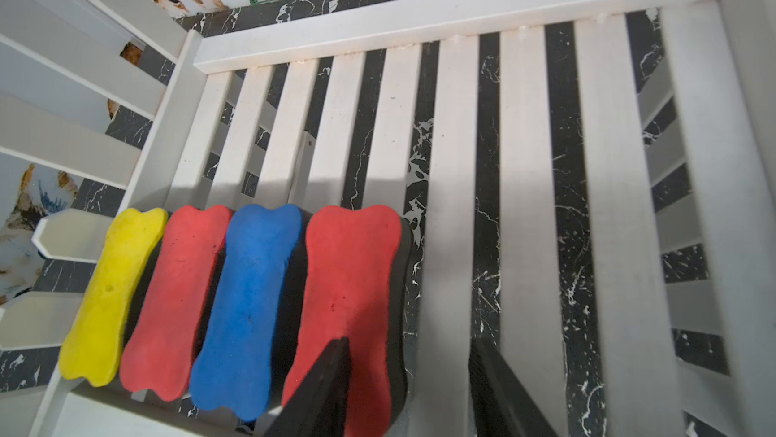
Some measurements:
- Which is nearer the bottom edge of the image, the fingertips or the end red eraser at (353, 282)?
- The fingertips are nearer the bottom of the image than the end red eraser at (353, 282).
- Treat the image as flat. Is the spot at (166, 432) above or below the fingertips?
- The spot at (166, 432) appears below the fingertips in the image.
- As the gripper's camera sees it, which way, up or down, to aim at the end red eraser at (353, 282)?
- Shift up, then it points at the end red eraser at (353, 282).
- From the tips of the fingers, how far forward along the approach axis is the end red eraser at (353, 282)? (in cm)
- Roughly 1.3 cm.
